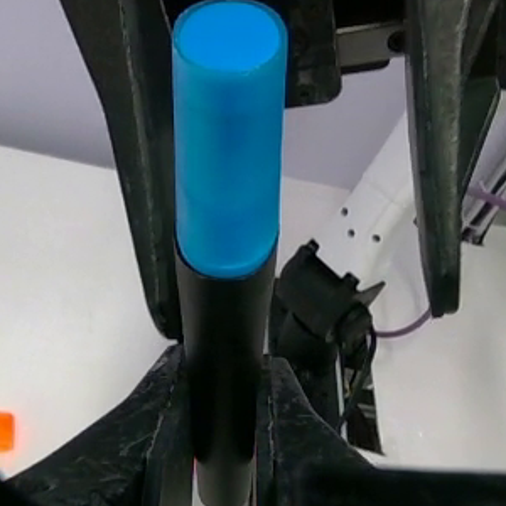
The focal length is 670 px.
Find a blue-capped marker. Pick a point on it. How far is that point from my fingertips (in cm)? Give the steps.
Where the fingertips would meet: at (227, 368), depth ≈ 14.9 cm
Blue-capped marker: at (230, 43), depth ≈ 8.2 cm
Forward = object depth − fingertip depth = 8.2 − 14.9 = -6.7 cm
Right of the fingertips ≈ 0.3 cm
Down from the fingertips ≈ -4.8 cm
Total distance = √(forward² + right² + down²) = √((-6.7)² + 0.3² + (-4.8)²) = 8.2 cm
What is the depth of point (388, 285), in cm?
80.6
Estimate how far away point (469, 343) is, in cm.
78.2
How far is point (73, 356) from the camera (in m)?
0.625
